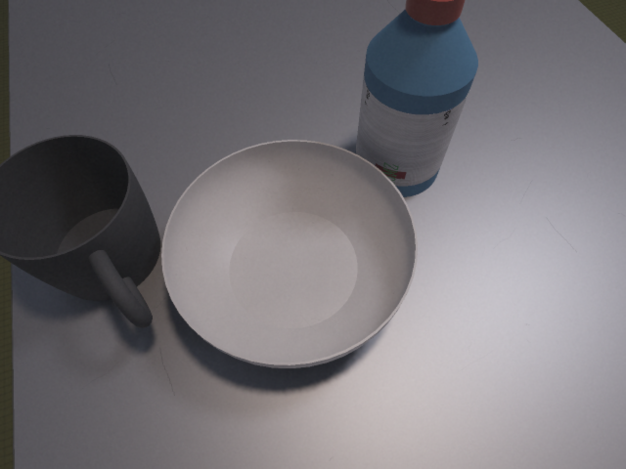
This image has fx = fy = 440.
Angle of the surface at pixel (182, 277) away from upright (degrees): 31
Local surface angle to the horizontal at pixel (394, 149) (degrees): 90
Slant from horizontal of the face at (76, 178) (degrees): 85
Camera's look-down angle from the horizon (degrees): 60
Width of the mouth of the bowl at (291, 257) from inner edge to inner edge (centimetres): 15.1
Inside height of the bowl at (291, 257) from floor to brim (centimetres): 4.1
